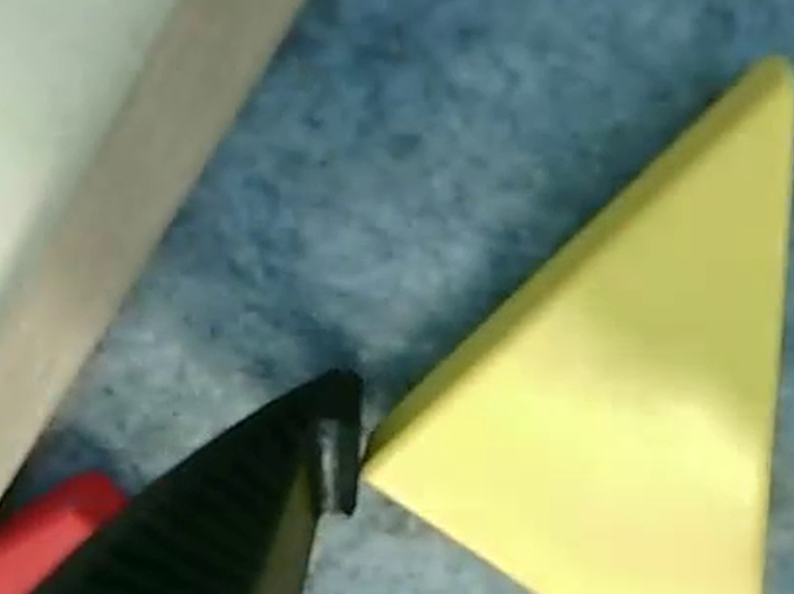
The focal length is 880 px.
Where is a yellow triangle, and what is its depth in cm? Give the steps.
Pixel: (585, 444)
Opposite edges: (450, 357), (777, 381)
Apparent size = √((777 - 450)² + (381 - 357)²) = 328 px
Physical size ≈ 3.5 cm
Depth = focal length × physical size / apparent size = 880 × 3.5 / 328 = 9.4 cm
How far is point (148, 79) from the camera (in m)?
0.086
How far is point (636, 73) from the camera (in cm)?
8.9
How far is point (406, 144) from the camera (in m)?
0.096
